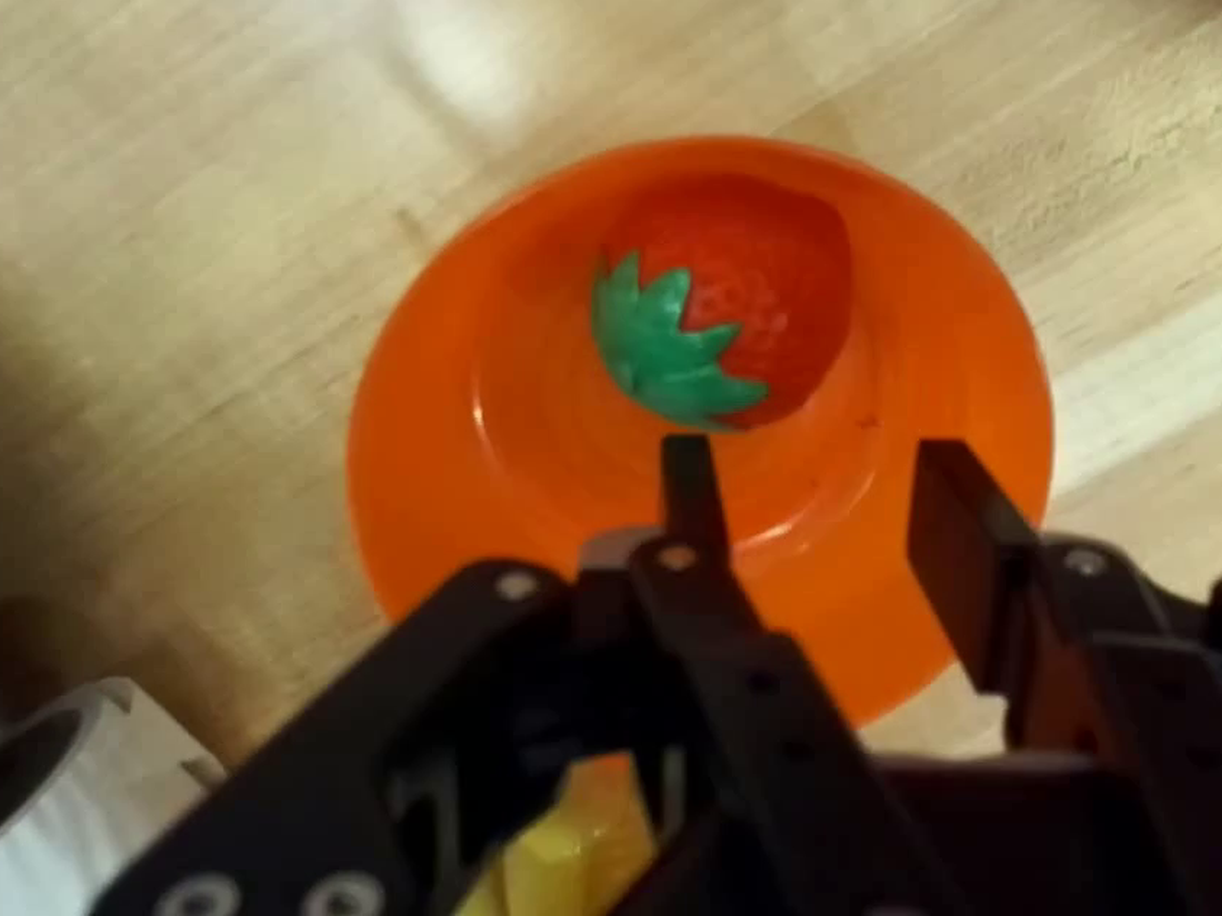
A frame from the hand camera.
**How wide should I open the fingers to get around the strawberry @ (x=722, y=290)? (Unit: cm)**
4.6 cm

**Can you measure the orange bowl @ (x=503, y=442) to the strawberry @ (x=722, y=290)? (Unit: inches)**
2.4 in

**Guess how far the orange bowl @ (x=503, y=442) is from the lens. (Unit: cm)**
21.8 cm

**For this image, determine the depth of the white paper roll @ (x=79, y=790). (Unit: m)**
0.209 m

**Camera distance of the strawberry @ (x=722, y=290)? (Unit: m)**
0.185 m

